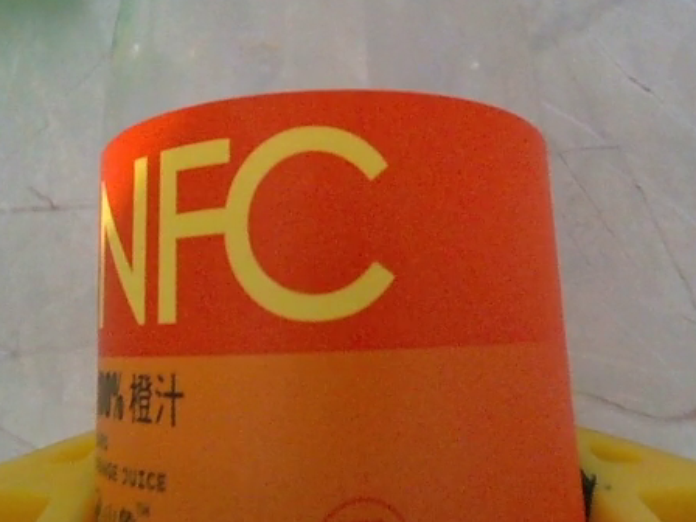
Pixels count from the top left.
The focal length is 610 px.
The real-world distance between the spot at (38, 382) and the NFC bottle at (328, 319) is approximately three inches.
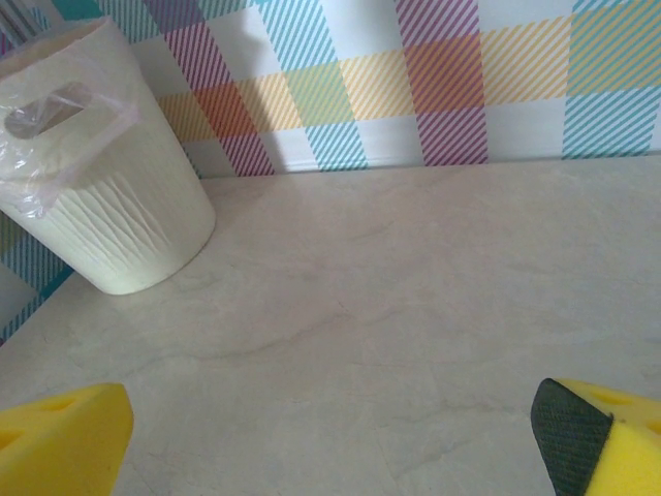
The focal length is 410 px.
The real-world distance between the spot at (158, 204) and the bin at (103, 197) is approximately three inches.
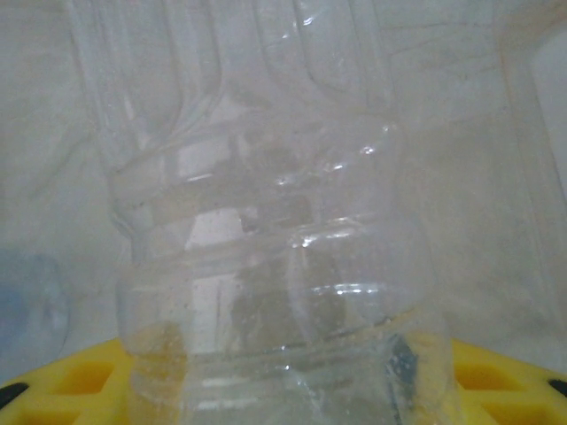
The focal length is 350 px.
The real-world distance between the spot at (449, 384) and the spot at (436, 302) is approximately two inches.
